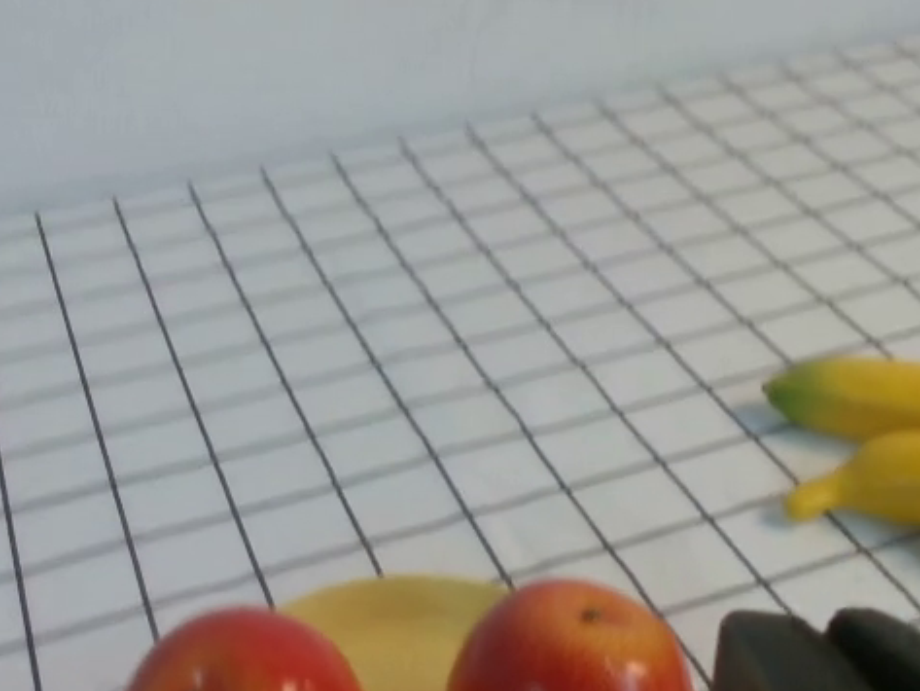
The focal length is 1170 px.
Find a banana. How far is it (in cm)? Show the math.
Location: (850, 398)
Edges: (874, 359), (874, 435)
Apparent size = 435 - 359 = 76 px
Real size ≈ 3.5 cm
Distance = focal length · real size / apparent size = 1170 · 3.5 / 76 = 53.9 cm
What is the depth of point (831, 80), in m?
0.82
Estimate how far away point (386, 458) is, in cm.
54.8
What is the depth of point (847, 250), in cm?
65.5
